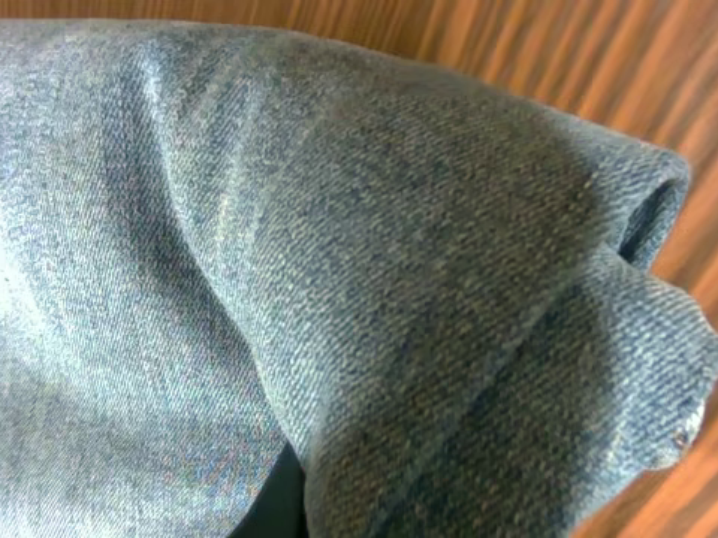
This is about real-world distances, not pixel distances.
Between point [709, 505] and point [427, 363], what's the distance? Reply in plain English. It's about 0.072 metres.
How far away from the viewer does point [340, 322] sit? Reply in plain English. Approximately 0.062 metres.
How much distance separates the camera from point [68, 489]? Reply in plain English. Roughly 0.115 metres from the viewpoint.
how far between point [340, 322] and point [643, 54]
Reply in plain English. Around 0.063 metres.
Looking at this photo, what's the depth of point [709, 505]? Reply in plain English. Estimated at 0.085 metres.
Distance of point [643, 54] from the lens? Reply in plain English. Maybe 0.073 metres.
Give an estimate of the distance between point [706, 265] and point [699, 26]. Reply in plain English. Approximately 0.037 metres.
